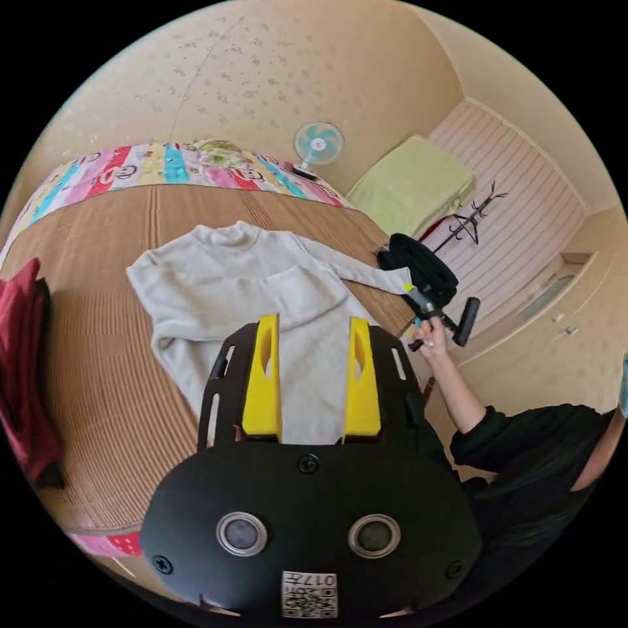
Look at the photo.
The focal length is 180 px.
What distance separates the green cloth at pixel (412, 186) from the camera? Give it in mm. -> 1562 millimetres.
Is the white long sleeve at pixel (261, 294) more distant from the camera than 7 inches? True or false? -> True.
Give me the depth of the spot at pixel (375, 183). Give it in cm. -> 178.0 centimetres.
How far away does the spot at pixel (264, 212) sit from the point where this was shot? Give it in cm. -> 61.8 centimetres.
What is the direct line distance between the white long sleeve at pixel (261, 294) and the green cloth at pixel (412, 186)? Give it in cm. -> 219.2 centimetres.
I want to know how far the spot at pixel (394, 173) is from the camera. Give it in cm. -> 162.1 centimetres.
